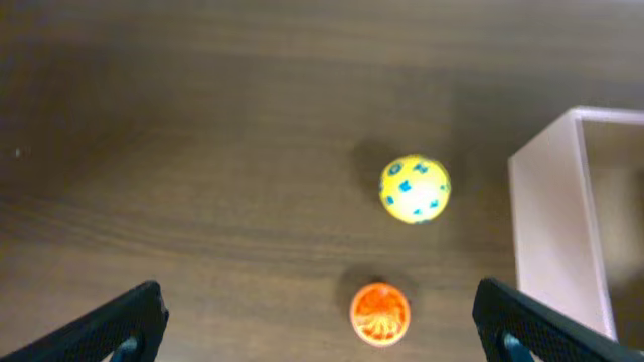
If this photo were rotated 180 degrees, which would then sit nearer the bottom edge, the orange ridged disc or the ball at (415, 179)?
The ball.
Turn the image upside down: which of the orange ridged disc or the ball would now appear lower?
The ball.
